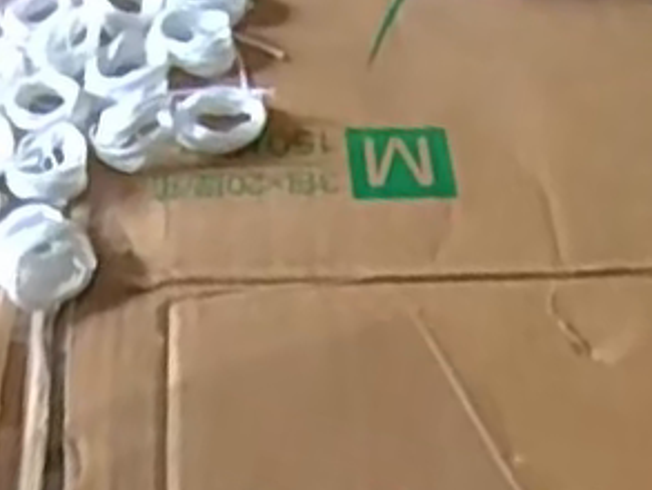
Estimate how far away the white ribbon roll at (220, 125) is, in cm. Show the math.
Edge pixels: (172, 120), (267, 120)
Actual span ≈ 3.2 cm
Apparent span = 267 - 172 = 95 px
Focal length ≈ 1440 px
Distance from the camera = focal length · actual span / apparent span = 1440 · 3.2 / 95 = 48.5 cm
